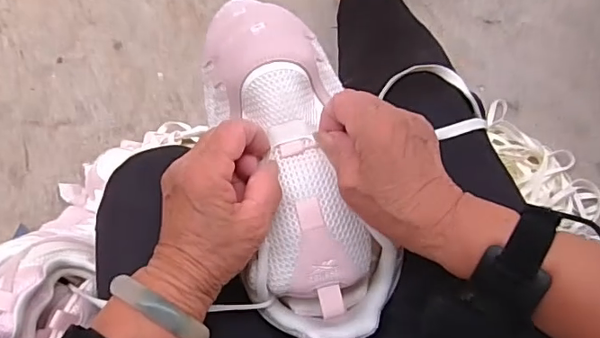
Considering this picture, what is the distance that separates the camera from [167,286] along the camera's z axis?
0.956 ft

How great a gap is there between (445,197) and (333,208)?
7.8 cm

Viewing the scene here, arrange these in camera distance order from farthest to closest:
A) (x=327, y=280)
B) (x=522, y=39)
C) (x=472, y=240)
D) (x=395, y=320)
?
1. (x=522, y=39)
2. (x=395, y=320)
3. (x=327, y=280)
4. (x=472, y=240)

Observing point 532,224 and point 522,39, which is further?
point 522,39

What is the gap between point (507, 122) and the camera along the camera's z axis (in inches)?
28.67

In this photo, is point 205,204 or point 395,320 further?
point 395,320

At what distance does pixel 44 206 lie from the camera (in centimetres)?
78.1

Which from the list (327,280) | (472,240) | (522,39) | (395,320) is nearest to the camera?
(472,240)

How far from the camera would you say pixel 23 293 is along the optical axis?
0.426 metres

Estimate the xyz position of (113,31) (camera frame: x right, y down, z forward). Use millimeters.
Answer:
(-296, -218, 816)

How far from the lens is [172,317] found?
11.21 inches

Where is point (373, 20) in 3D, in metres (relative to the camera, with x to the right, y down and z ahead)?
(0.089, -0.180, 0.619)

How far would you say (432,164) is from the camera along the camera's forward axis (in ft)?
1.027

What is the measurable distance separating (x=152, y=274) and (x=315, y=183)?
0.121m

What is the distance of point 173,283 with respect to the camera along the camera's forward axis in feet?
0.958

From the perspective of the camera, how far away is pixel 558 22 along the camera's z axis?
761mm

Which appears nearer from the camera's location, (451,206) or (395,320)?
(451,206)

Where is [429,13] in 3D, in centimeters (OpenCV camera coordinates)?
(19.7, -23.7, 77.8)

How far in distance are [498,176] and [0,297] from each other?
0.424 meters

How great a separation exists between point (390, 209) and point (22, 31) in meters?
0.774

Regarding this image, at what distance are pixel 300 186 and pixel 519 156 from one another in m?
0.481

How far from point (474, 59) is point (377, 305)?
52.0cm

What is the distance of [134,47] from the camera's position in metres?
0.808
